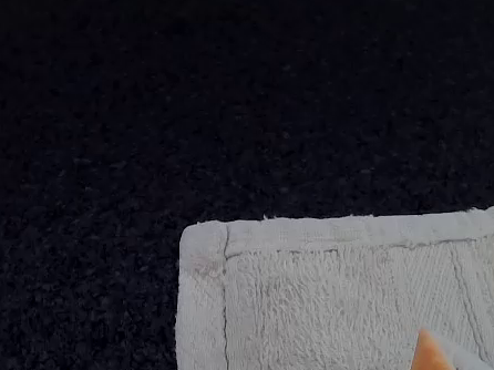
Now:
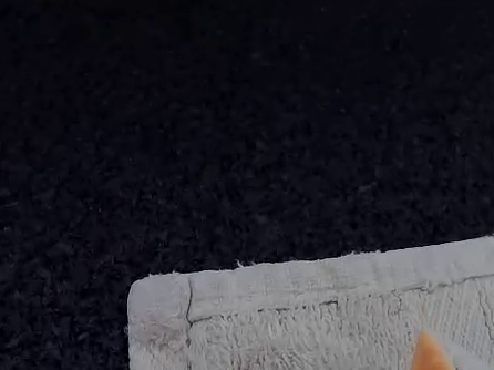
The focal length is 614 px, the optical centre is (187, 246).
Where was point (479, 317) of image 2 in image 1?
[452, 272]
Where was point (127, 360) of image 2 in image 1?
[177, 285]
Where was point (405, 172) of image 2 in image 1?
[399, 160]
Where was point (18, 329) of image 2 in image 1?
[94, 261]
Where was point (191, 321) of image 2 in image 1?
[226, 257]
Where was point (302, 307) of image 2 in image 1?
[310, 252]
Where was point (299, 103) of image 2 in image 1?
[318, 106]
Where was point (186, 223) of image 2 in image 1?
[227, 189]
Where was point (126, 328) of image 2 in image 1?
[178, 261]
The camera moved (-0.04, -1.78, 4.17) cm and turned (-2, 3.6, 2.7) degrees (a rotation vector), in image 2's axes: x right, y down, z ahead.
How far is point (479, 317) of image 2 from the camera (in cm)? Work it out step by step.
Same point in image 1: (452, 272)
Lens distortion: too large to triangulate
Depth ≈ 12.3 cm
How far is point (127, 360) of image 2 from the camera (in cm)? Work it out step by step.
Same point in image 1: (177, 285)
Lens distortion: small
With the camera's turn undone = (177, 285) rotated by (2, -3.6, -2.7) degrees = (140, 265)
Disparity in y = 265 - 360 = -95 px
Pixels from centre = 265 - 246 = 19 px
Depth = (focal length × move down - pixels from centre × move ahead) / disparity = (614 × (-1.78) - 19 × 4.17) / (-95) = (-1092.92 - 79.23) / (-95) = -1172.15 / (-95) = 12.3 cm
